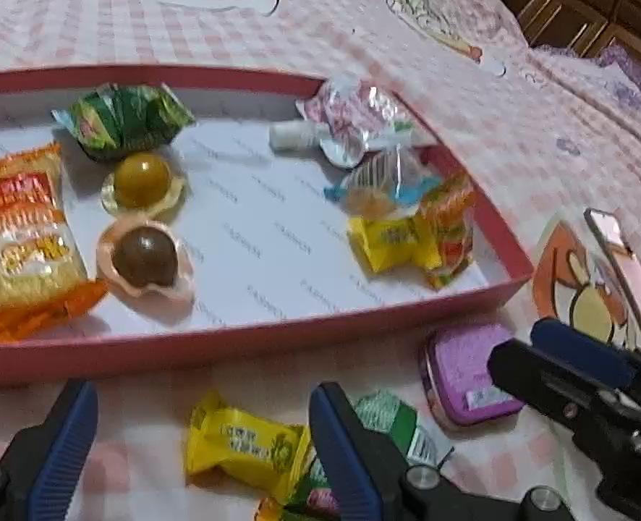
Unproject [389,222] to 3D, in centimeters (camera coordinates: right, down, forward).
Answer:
(3.4, -1.8, 21.6)

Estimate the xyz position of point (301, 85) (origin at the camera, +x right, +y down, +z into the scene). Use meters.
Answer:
(-0.008, -0.114, 0.275)

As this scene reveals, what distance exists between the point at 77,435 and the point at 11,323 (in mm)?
58

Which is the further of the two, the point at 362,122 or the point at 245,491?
the point at 362,122

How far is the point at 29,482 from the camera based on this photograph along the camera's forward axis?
61 mm

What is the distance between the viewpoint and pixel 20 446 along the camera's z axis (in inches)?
2.77

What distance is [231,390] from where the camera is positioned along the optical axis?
0.152m

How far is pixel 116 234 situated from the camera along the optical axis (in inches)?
6.44

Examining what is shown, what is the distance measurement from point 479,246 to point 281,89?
0.157 metres

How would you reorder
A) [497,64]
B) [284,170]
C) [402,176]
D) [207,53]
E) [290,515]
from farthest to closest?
1. [497,64]
2. [207,53]
3. [284,170]
4. [402,176]
5. [290,515]

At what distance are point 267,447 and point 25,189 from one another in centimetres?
13.2

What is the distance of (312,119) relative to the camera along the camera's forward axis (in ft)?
0.875

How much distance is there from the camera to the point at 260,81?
0.261 meters

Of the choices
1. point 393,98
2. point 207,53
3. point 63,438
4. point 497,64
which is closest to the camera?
point 63,438

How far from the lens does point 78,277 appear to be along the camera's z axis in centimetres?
13.3

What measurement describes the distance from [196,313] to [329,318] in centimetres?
5.3

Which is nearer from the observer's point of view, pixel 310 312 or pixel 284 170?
pixel 310 312

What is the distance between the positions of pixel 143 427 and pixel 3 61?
0.277 m

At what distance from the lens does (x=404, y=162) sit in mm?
221

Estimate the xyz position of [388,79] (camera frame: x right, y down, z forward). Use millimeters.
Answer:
(77, -179, 418)

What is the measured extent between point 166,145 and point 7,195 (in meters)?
0.098

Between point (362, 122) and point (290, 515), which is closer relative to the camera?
point (290, 515)

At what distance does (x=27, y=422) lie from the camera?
114mm
